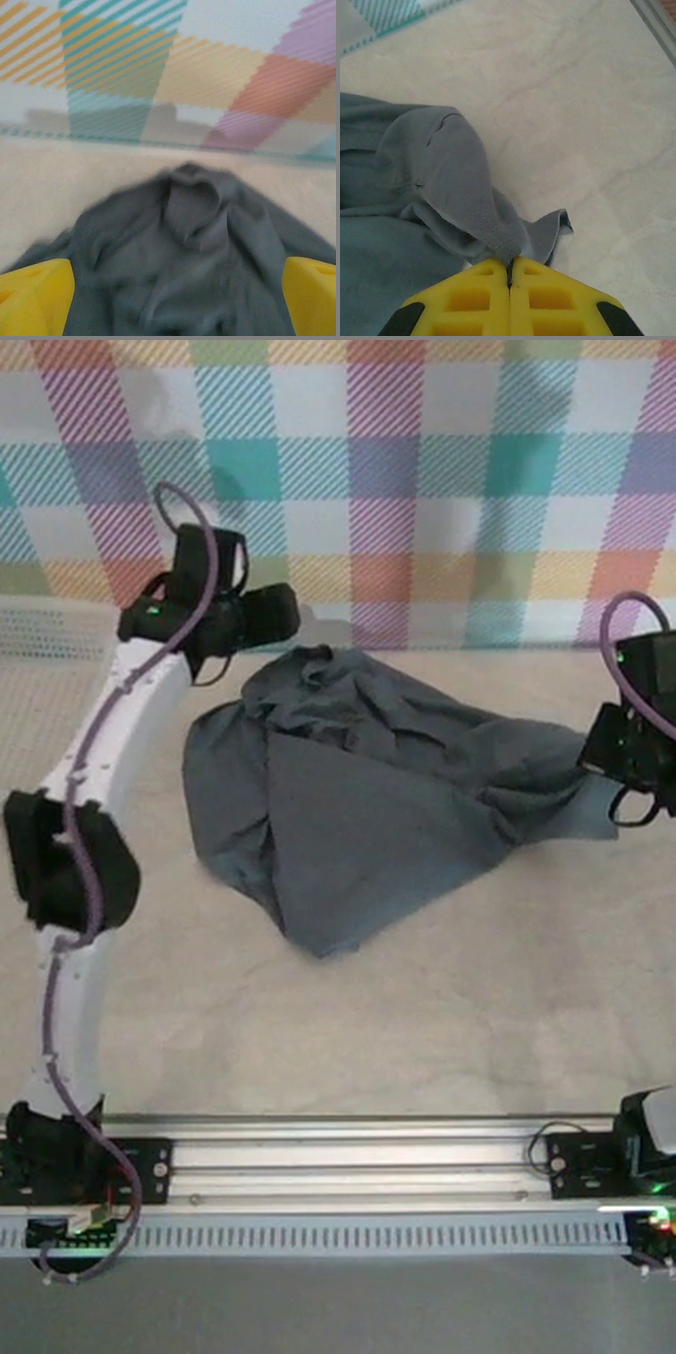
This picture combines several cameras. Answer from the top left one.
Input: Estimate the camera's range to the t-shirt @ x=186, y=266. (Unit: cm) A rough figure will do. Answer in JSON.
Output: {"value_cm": 30}
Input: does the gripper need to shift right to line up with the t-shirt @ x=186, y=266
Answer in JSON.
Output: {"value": true}
